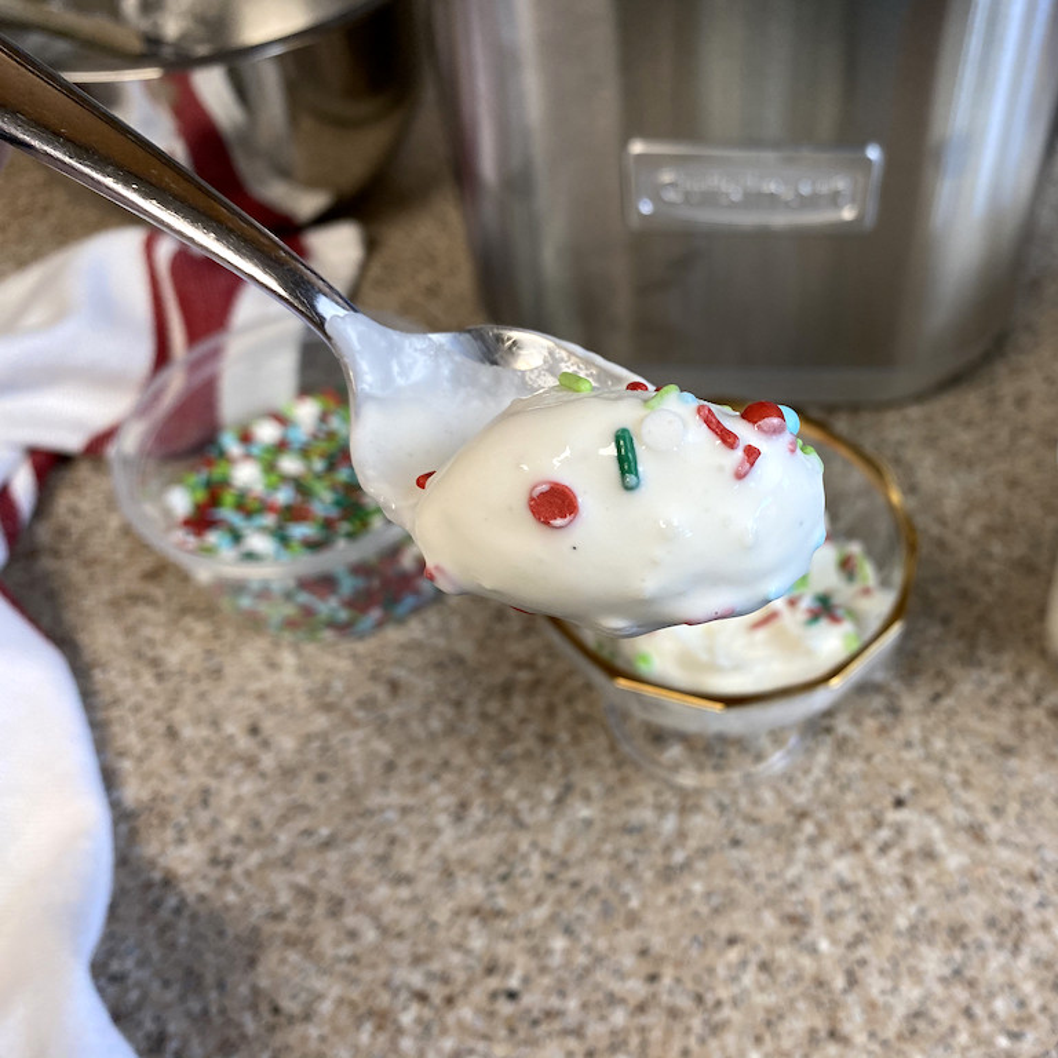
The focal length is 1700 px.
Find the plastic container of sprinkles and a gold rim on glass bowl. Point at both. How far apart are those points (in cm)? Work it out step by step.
Plastic container of sprinkles: pixel (266, 486), depth ≈ 45.9 cm
Gold rim on glass bowl: pixel (834, 671), depth ≈ 37.2 cm
Difference in the image plane ≈ 15.3 cm
Depth difference = 45.9 - 37.2 = 8.7 cm
Straight-line distance = √(difference in the image plane² + depth difference²) = √(15.3² + 8.7²) = 17.6 cm
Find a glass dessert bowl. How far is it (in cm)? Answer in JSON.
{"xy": [770, 648], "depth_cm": 40.0}
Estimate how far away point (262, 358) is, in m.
0.478
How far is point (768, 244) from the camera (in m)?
0.441
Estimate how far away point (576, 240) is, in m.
0.444
